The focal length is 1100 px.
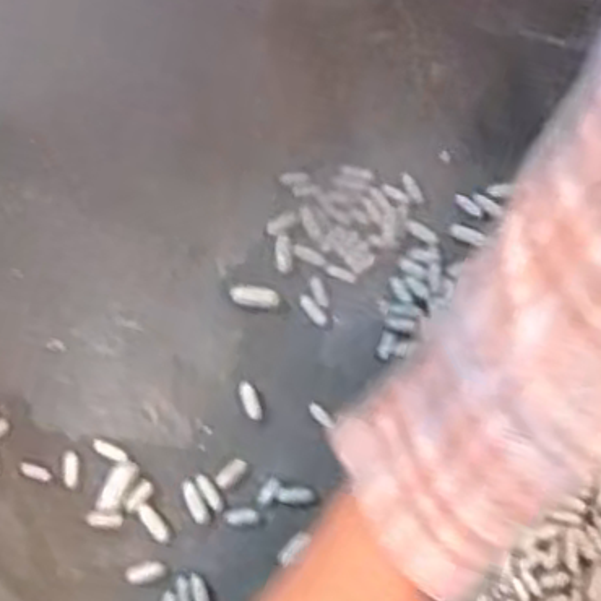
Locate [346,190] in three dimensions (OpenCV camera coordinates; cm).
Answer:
(1.8, -4.4, 44.6)

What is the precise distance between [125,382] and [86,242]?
56 millimetres

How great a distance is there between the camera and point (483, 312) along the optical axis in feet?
0.923

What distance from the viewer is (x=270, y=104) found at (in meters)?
0.437

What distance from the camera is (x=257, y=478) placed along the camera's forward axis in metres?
0.415

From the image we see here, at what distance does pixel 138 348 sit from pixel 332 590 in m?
0.156

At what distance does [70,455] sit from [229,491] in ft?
0.201

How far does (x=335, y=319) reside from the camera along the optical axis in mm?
433

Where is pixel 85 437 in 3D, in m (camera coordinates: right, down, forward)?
(-0.082, 0.052, 0.415)

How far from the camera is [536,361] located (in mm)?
268

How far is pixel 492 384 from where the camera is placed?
0.274 metres

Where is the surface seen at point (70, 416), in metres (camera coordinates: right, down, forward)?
(-0.088, 0.044, 0.416)

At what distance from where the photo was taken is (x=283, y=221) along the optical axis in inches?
17.34

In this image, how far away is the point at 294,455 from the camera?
0.418 m

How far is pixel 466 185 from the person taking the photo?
44.9cm
